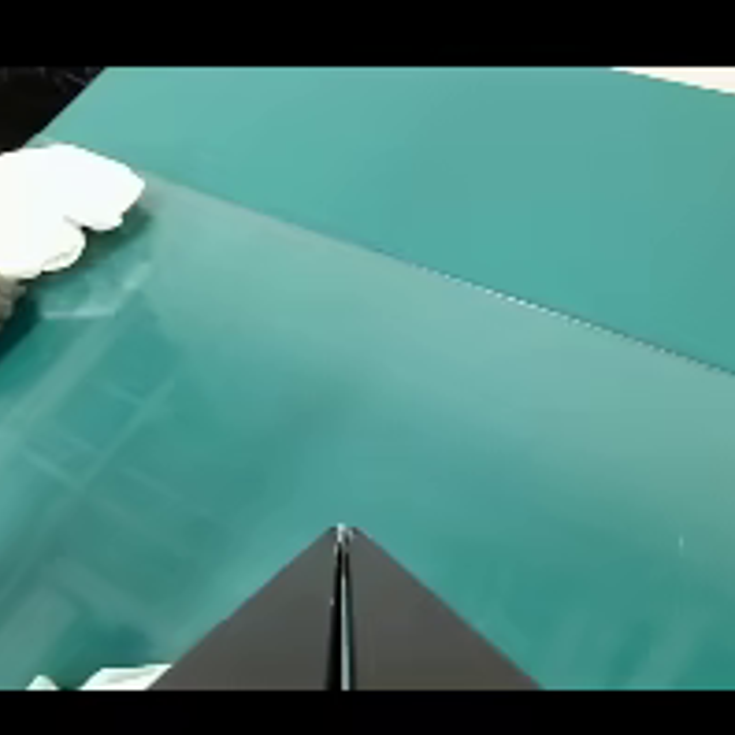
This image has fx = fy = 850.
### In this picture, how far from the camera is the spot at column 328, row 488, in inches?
27.3

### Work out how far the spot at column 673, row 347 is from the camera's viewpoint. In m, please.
0.724

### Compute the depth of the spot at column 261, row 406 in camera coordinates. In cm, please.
75.3

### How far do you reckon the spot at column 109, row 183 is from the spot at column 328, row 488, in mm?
445

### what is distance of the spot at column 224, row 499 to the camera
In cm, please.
70.2

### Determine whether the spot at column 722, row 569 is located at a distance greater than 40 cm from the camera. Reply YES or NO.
YES

